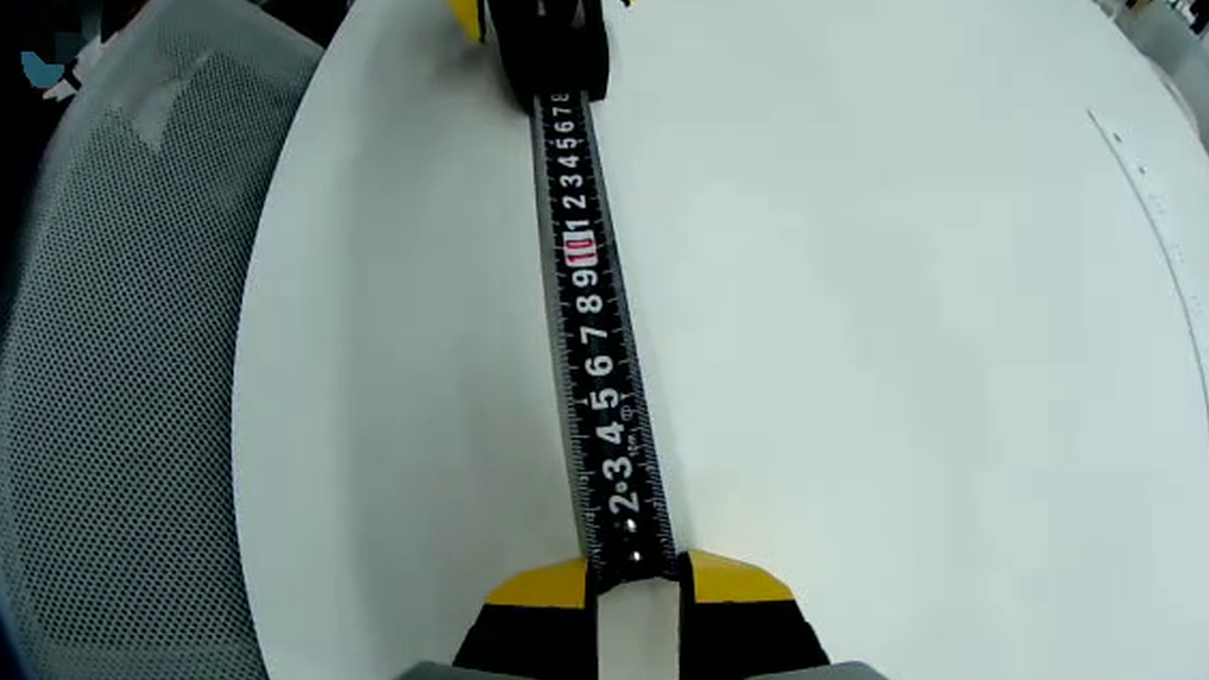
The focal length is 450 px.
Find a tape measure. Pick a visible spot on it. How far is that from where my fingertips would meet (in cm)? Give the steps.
Where the fingertips would meet: pixel (656, 552), depth ~ 12.5 cm
Tape measure: pixel (609, 442), depth ~ 12.2 cm
Ahead = object depth - fingertip depth = 12.2 - 12.5 = -0.3 cm
Right of the fingertips ~ -1.3 cm
Down from the fingertips ~ -3.5 cm
Total distance = sqrt(ahead**2 + right**2 + down**2) = sqrt((-0.3)**2 + (-1.3)**2 + (-3.5)**2) = 3.7 cm
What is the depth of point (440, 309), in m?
0.154
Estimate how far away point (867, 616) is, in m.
0.117
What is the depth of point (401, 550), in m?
0.129
